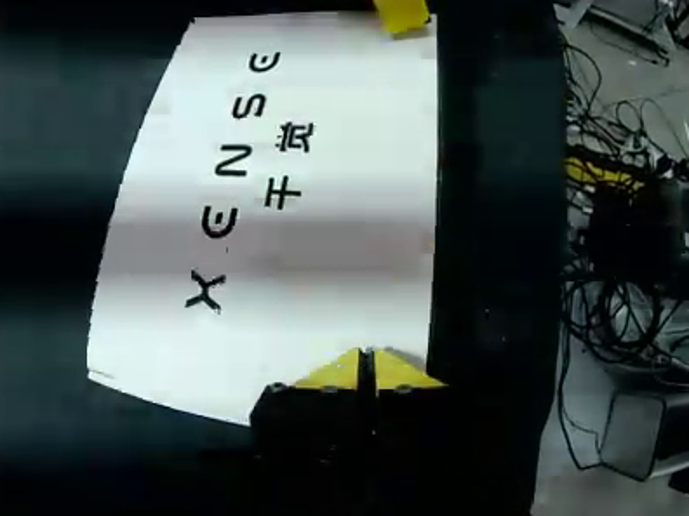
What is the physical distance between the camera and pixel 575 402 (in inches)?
29.77

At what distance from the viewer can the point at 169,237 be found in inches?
5.54

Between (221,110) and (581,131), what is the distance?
1.258 metres

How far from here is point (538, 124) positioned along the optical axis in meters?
0.193

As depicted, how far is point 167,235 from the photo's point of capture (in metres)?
0.141

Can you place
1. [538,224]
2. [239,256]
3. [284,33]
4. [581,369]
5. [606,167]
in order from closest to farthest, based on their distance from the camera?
[239,256], [284,33], [538,224], [581,369], [606,167]

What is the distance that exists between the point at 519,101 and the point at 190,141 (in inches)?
7.49

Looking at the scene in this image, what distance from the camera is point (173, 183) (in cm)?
14.4

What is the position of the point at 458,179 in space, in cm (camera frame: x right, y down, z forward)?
(6.1, -4.1, 18.6)

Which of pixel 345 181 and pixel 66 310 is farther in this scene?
pixel 66 310

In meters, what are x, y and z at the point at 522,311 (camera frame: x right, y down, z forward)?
(0.091, 0.030, 0.173)

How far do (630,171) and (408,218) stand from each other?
126.9cm

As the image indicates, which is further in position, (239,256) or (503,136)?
(503,136)

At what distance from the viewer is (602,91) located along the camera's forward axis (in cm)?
106.0

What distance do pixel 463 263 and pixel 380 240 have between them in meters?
0.065

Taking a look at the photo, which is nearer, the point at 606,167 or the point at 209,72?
the point at 209,72

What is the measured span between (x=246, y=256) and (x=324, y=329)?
4.0 cm

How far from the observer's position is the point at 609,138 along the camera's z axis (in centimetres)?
100.7

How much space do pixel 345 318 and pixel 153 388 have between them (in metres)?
0.087

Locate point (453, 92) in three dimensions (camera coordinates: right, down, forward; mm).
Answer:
(65, -98, 196)

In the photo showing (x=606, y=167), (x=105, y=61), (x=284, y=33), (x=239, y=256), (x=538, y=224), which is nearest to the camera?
(x=239, y=256)

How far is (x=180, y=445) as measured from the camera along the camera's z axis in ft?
0.533

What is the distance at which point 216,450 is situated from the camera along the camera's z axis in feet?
0.531
